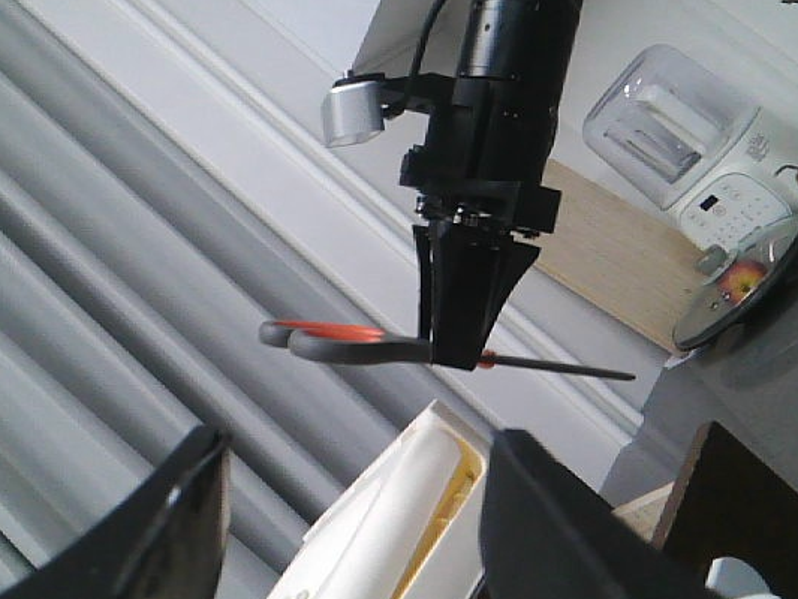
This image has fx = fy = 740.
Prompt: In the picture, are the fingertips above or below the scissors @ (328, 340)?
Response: Below

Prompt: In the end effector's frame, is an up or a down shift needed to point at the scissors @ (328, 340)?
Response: Down

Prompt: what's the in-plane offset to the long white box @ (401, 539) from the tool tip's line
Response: Right 1.0 in, down 7.5 in

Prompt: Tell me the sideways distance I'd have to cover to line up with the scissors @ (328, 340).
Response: Left 0.3 in

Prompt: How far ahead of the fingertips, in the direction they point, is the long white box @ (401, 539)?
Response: 8.2 in

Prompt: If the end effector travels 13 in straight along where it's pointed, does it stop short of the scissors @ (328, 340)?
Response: No

